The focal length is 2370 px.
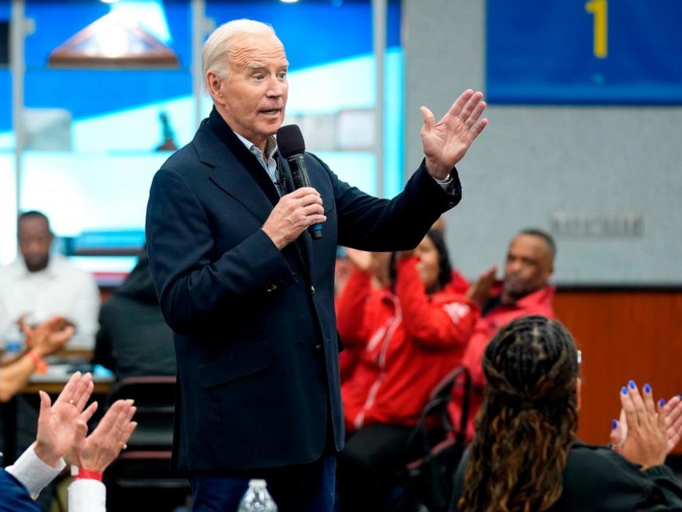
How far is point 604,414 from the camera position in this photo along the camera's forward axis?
14.2 meters

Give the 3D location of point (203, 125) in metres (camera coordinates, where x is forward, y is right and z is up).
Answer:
(4.75, -0.28, 0.26)

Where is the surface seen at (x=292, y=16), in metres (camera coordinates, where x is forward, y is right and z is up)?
(15.34, -0.32, 1.55)

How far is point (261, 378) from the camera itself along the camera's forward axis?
4.44 metres

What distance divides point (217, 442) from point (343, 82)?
11001mm

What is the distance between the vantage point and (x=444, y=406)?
9.18 meters

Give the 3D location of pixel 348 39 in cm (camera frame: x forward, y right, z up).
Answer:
(1534, 5, 140)

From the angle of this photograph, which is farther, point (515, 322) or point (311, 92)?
point (311, 92)

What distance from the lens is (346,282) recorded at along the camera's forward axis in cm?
973

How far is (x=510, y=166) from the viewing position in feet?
48.6

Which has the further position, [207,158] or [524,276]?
[524,276]

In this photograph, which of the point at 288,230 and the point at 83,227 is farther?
the point at 83,227

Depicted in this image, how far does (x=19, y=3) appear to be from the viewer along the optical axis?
15.2 meters

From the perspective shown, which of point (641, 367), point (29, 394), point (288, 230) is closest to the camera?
point (288, 230)

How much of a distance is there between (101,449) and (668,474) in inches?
40.9

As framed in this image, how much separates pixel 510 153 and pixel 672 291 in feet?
4.46

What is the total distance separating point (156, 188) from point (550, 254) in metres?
6.19

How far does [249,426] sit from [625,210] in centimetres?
1069

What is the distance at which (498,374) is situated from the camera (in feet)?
14.5

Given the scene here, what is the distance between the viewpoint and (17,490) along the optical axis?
3656 mm

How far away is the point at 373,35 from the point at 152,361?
276 inches

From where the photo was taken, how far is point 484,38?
1477 cm

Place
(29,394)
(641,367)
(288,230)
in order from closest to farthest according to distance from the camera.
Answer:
(288,230) < (29,394) < (641,367)
